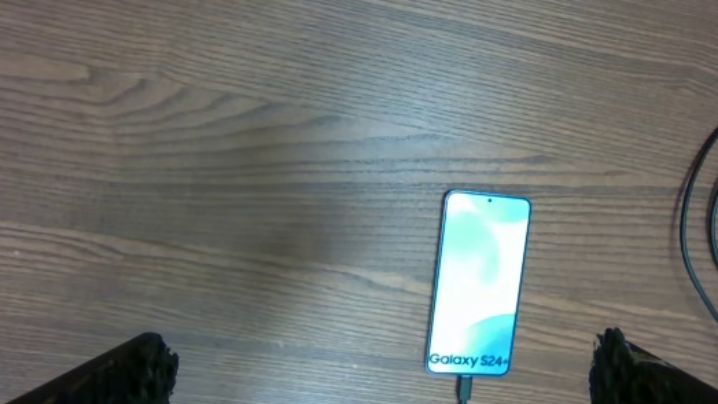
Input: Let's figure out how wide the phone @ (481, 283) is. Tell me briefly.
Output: 73 mm wide.
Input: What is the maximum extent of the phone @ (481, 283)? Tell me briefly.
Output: About 158 mm.
